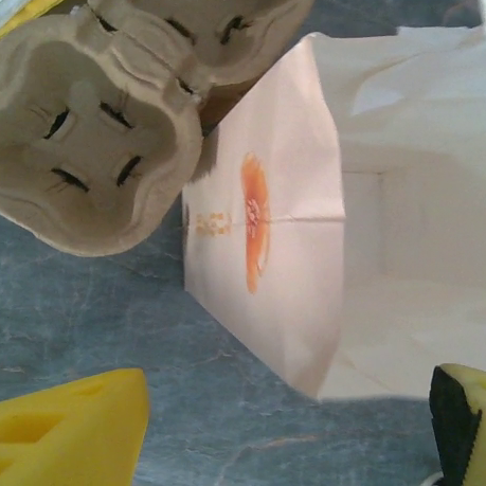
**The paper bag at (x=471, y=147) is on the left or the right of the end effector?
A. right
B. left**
A

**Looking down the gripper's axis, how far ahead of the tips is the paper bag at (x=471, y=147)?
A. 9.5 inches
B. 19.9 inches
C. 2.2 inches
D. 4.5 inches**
A

